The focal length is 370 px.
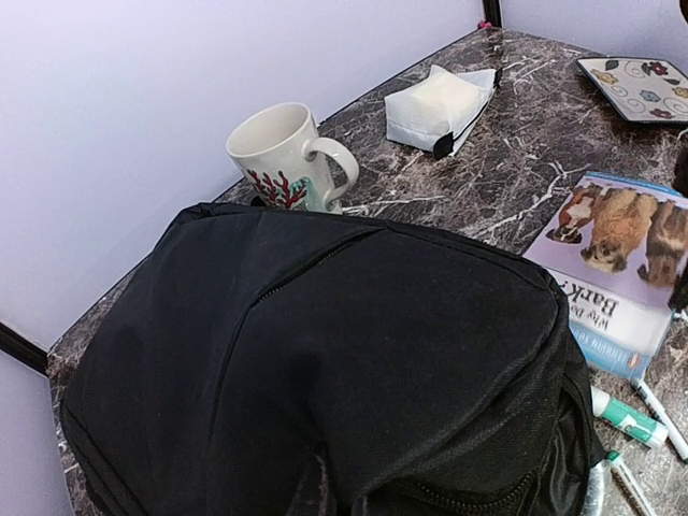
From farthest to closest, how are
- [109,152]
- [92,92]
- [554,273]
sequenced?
[109,152] > [92,92] > [554,273]

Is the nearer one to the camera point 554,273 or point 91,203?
point 554,273

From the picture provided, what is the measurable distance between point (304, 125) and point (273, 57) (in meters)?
0.267

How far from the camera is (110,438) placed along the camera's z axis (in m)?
0.234

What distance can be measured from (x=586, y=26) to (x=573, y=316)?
703 millimetres

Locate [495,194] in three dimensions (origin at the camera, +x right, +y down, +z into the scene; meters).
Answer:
(0.180, -0.073, 0.384)

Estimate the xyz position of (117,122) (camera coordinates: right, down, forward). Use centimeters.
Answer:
(-29.7, -18.8, 42.1)

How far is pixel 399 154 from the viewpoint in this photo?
0.477 meters

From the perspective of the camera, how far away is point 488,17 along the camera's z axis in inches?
28.12

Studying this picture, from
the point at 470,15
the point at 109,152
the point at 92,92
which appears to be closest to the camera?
the point at 92,92

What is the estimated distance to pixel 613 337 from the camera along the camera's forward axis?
226 mm

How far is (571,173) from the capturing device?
1.199 feet

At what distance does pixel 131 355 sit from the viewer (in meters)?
0.260

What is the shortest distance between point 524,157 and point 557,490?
370mm

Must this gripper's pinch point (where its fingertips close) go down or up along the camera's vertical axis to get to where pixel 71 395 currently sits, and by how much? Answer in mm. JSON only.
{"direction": "down", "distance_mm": 78}

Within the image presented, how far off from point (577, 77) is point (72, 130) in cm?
77.4

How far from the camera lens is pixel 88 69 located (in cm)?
35.9

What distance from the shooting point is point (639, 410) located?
0.206 meters

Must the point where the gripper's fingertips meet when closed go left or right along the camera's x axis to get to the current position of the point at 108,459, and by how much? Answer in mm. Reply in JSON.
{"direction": "left", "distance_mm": 184}

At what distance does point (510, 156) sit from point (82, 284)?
0.651 meters

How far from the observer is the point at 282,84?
1.769ft

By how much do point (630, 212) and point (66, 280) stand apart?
74.3 centimetres

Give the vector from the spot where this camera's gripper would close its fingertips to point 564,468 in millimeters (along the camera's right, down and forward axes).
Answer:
(148, 83, 89)

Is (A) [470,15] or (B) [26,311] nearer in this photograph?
(B) [26,311]

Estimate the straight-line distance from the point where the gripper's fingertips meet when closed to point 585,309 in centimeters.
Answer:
25.8

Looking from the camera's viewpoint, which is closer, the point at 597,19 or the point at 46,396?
the point at 46,396

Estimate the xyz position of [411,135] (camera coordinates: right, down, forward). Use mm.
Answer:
(100, -162, 460)
